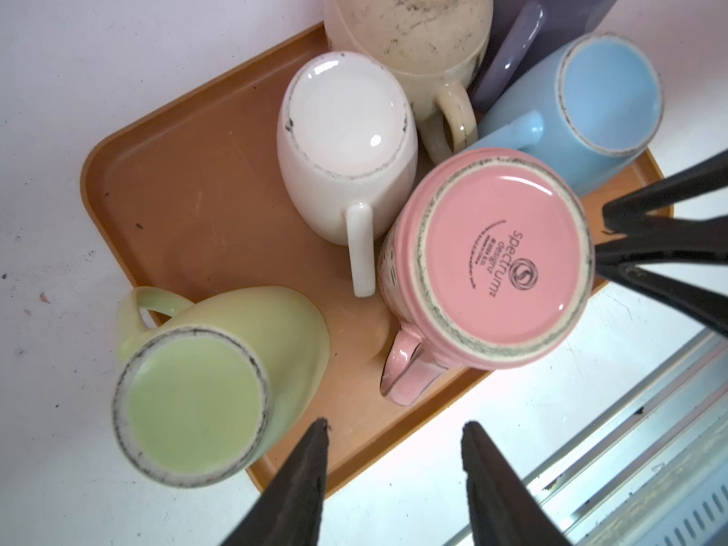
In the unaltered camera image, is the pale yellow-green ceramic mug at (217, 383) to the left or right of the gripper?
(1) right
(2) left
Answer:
2
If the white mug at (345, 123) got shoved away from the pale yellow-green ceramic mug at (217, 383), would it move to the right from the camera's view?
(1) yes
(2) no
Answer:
1
